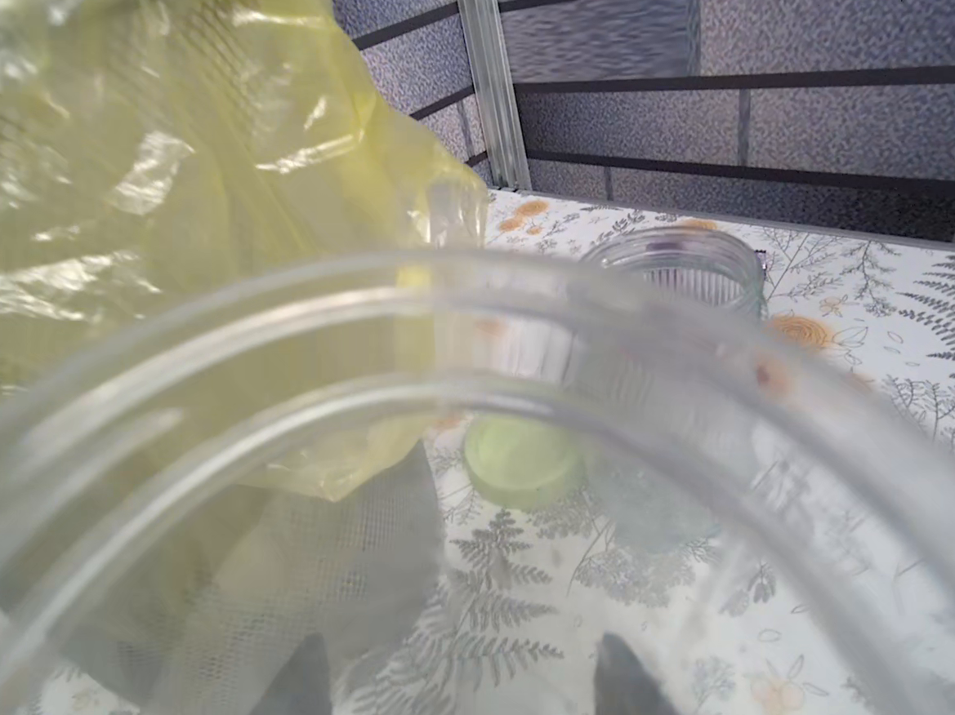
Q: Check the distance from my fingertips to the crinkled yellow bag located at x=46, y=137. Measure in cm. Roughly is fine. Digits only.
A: 12
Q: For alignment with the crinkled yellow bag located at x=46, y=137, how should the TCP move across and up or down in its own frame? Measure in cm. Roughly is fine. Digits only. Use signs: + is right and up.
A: [-8, 7]
